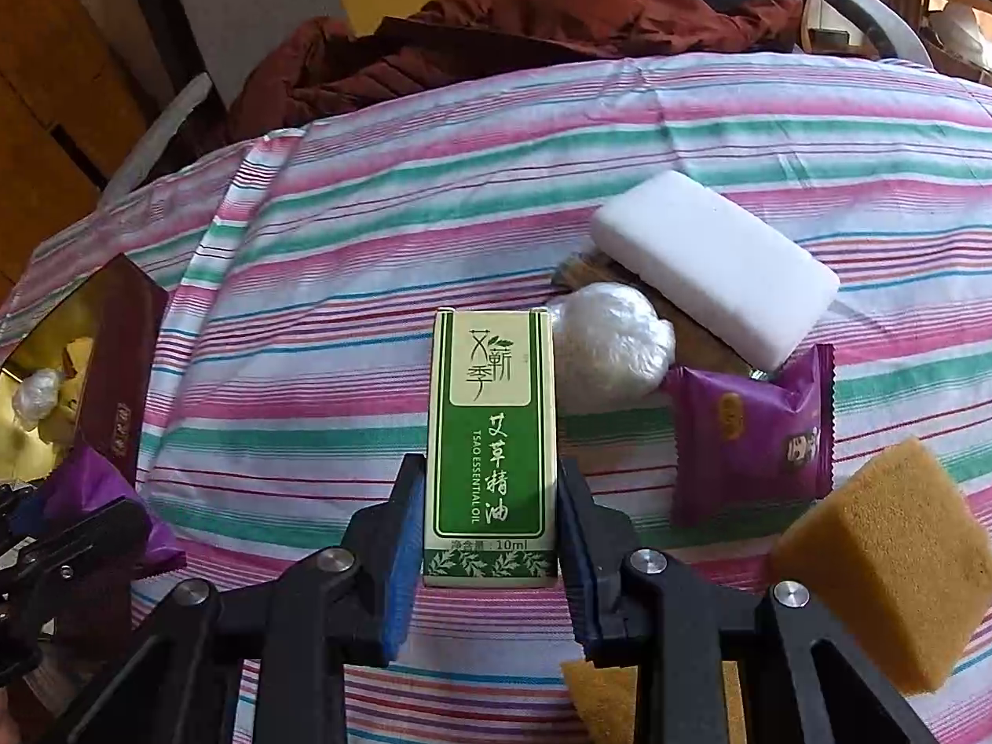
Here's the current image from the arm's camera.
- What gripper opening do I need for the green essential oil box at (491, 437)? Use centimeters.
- 3.0 centimeters
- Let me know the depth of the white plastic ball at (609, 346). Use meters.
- 0.163 meters
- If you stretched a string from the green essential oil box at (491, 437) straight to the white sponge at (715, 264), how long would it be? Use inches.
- 4.4 inches
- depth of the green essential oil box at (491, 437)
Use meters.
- 0.112 meters
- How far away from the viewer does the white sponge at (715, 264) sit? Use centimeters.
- 16.6 centimeters
